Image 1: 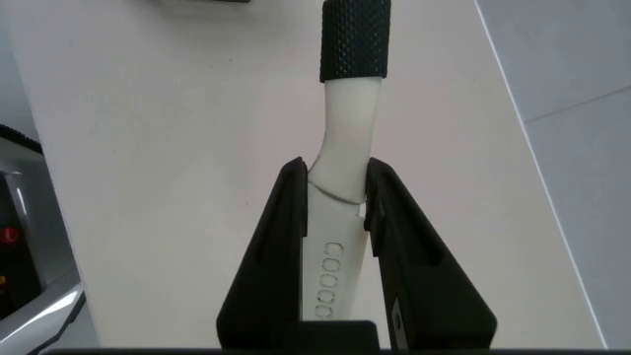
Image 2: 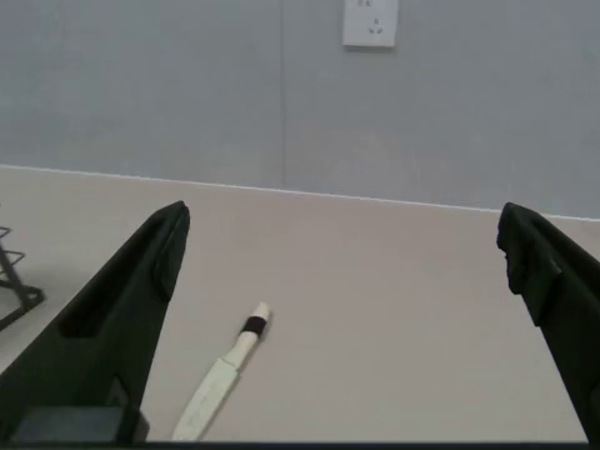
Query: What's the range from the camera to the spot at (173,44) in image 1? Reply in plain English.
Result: From the lens, the spot at (173,44) in image 1 is about 10.2 inches away.
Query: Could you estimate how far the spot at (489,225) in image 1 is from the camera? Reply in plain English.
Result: The image puts the spot at (489,225) in image 1 at a depth of 14.4 inches.
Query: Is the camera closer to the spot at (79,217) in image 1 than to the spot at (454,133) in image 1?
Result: yes
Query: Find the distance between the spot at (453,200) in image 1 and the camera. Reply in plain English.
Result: Measured from the camera, the spot at (453,200) in image 1 is 13.7 inches away.
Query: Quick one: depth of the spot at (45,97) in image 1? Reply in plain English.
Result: The estimated depth of the spot at (45,97) in image 1 from the camera is 8.7 inches.
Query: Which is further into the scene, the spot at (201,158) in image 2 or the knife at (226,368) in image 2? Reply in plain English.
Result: Of the spot at (201,158) in image 2 and the knife at (226,368) in image 2, the more distant from the viewpoint is the spot at (201,158) in image 2.
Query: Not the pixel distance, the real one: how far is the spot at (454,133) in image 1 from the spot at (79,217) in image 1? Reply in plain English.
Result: The estimated distance from the spot at (79,217) in image 1 to the spot at (454,133) in image 1 is 14.2 inches.
